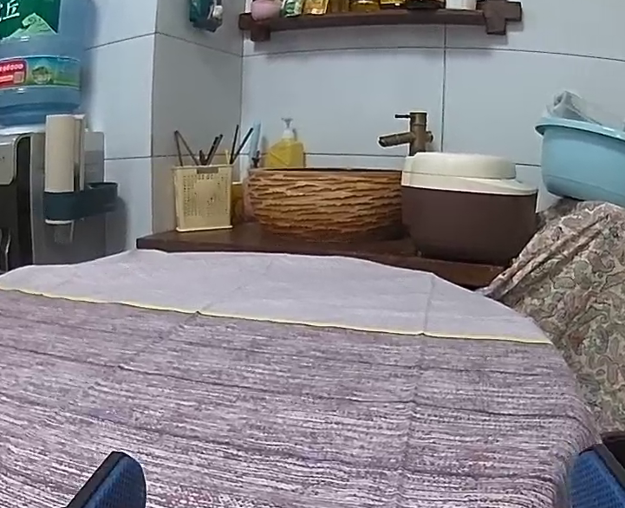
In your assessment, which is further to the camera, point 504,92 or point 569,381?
point 504,92

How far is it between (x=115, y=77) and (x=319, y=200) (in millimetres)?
628

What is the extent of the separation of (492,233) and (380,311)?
1.204 ft

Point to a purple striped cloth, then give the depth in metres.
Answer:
(199, 414), 0.360 metres

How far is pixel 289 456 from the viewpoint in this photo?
31.1 centimetres

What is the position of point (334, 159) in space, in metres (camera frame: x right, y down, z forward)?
(0.057, -0.258, 1.444)

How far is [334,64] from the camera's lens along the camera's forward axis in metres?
1.400

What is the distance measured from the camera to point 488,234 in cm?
86.9

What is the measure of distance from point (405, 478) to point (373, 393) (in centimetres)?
11.5

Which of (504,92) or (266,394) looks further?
(504,92)

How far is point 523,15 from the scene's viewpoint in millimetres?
1184

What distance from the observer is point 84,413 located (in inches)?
13.86

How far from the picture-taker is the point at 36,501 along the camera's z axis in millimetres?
248

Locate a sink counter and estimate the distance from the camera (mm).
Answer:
[321,241], 1056 mm

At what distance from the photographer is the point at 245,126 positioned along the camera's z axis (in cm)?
152.7

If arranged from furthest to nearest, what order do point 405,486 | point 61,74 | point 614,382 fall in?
point 61,74
point 614,382
point 405,486

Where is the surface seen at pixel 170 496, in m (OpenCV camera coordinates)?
(-0.080, 0.130, 0.263)

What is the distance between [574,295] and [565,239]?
0.094m

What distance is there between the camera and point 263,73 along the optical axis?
1.484 m
